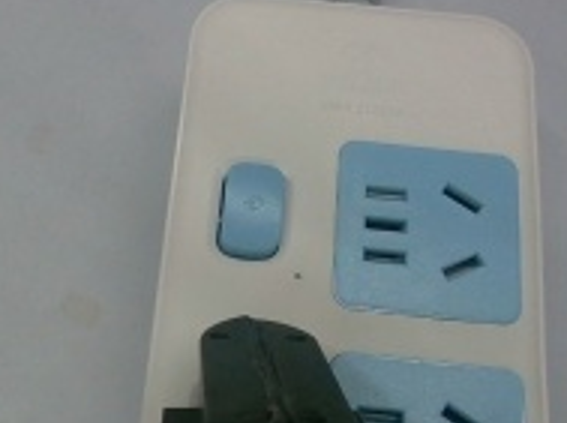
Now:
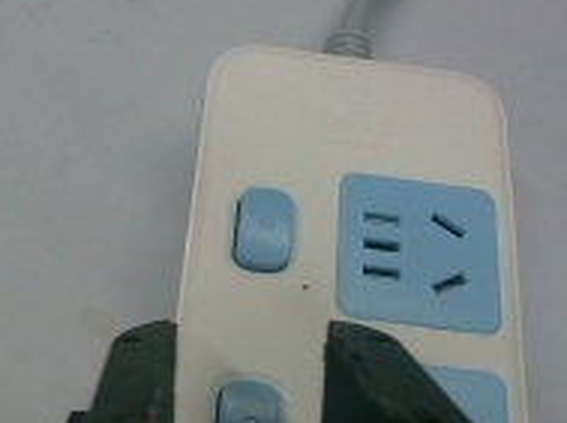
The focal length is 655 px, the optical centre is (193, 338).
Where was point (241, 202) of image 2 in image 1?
[226, 180]
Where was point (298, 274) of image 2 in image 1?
[290, 261]
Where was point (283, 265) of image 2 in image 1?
[273, 251]
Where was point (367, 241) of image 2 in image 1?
[369, 220]
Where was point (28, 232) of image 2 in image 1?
[4, 213]
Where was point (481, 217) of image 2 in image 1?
[501, 187]
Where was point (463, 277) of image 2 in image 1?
[478, 258]
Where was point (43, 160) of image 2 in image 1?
[19, 132]
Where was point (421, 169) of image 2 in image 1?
[433, 133]
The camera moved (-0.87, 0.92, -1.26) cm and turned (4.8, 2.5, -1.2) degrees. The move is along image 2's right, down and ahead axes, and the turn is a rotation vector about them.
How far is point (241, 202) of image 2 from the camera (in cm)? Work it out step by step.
In image 1: (226, 180)
Lens distortion: small
Without the rotation = (226, 180) rotated by (-4.8, -2.5, 1.2) degrees = (200, 238)
Parallax in x = 200 - 241 = -41 px
Pixels from centre = 200 - 193 = 7 px
Depth = (focal length · move right - pixels from centre · move ahead) / parallax = (655 · (-0.87) - 7 · (-1.26)) / (-41) = (-569.85 - (-8.82)) / (-41) = -561.03 / (-41) = 13.7 cm
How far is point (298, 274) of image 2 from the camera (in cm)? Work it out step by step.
In image 1: (290, 261)
Lens distortion: small
Without the rotation = (290, 261) rotated by (-4.8, -2.5, 1.2) degrees = (261, 318)
Parallax in y = 318 - 274 = 44 px
Pixels from centre = 318 - 338 = -20 px
Depth = (focal length · move down - pixels from centre · move ahead) / parallax = (655 · 0.92 - (-20) · (-1.26)) / 44 = (602.6 - 25.2) / 44 = 577.4 / 44 = 13.1 cm
